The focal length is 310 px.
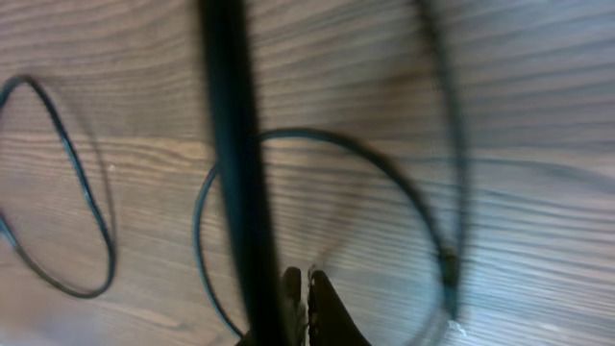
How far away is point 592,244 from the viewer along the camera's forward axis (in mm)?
120

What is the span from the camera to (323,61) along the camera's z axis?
0.445ft

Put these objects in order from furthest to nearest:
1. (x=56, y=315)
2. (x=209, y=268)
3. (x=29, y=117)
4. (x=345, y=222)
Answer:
(x=56, y=315), (x=29, y=117), (x=209, y=268), (x=345, y=222)

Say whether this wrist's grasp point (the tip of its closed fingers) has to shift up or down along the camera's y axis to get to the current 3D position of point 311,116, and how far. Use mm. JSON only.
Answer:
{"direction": "up", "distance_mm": 60}

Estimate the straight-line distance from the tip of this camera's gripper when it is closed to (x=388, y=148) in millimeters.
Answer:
72

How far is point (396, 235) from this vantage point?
0.15m

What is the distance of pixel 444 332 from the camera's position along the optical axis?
16.2 centimetres

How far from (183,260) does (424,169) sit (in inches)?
7.18

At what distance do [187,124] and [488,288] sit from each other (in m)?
0.18

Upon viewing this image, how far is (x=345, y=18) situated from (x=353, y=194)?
0.257 ft

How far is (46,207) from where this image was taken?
28.2 cm

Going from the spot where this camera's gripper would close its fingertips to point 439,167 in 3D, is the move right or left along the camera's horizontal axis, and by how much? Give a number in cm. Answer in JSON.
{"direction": "right", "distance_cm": 5.7}

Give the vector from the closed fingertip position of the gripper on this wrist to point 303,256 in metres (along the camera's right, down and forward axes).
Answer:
(-0.002, 0.014, 0.085)

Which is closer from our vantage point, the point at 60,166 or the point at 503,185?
the point at 503,185

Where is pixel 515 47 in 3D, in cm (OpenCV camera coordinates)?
(7.2, -4.4, 10.7)

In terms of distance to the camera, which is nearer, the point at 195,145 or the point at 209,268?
the point at 195,145

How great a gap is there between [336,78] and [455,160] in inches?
2.40

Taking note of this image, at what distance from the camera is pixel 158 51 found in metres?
0.17

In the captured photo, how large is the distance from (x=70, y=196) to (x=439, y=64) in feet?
0.96

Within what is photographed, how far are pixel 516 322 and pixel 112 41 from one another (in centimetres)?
25.8

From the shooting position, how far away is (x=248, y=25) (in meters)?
0.14

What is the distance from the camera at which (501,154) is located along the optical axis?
12.1 cm

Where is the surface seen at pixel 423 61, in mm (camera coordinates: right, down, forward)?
(44, -43, 120)

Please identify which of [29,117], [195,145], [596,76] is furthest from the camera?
[29,117]

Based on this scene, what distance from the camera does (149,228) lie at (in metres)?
0.23

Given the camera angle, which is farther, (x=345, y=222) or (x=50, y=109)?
(x=50, y=109)

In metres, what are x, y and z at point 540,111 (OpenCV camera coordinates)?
(0.084, -0.022, 0.111)
